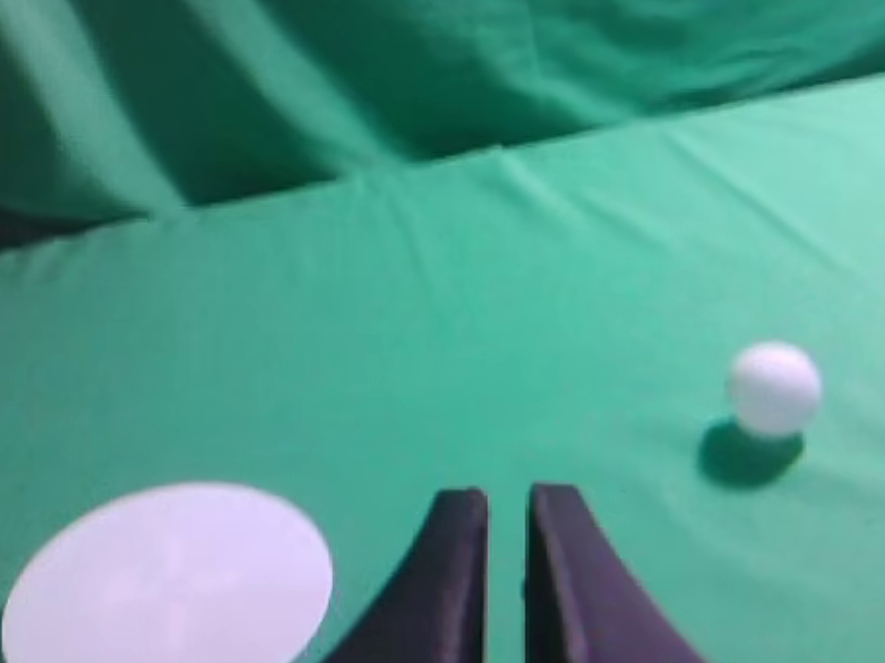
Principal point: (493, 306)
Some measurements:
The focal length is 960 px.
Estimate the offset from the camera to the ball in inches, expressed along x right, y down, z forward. (4.6, 1.2, 16.0)
